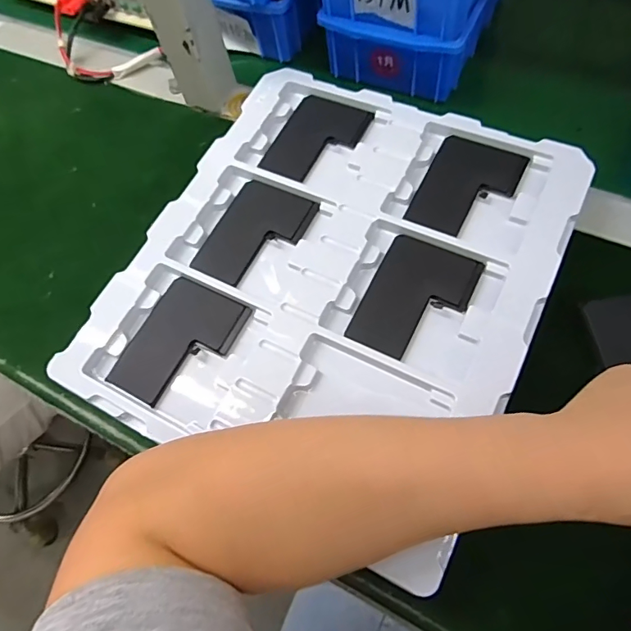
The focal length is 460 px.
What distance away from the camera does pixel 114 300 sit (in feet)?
1.082

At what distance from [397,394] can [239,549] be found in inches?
5.34

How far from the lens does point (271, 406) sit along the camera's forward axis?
290mm

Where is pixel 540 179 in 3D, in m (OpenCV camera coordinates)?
(0.166, -0.100, 0.338)

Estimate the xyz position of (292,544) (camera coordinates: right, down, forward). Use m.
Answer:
(-0.010, 0.103, 0.205)

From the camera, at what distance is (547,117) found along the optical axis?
1.859 ft

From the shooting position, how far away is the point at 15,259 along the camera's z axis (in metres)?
0.404

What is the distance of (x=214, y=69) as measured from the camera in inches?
16.68

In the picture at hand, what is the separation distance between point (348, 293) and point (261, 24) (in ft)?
1.019

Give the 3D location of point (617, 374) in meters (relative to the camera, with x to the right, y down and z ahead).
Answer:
(0.161, 0.032, 0.244)

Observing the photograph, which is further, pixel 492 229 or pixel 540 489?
pixel 492 229

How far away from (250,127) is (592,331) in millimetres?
302

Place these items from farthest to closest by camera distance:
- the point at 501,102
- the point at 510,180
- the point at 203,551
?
the point at 501,102 > the point at 510,180 > the point at 203,551

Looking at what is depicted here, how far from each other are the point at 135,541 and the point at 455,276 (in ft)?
0.801

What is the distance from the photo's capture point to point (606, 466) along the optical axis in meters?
0.206

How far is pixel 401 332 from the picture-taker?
30.5cm

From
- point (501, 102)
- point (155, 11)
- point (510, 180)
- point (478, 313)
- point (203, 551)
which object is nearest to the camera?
point (203, 551)

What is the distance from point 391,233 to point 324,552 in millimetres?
218

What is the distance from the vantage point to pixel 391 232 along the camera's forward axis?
337 mm

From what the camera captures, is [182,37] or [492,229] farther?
[182,37]

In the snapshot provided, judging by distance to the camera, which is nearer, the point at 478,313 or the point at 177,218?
the point at 478,313

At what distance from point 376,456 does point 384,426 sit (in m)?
0.018

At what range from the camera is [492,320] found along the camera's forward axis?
0.972 ft
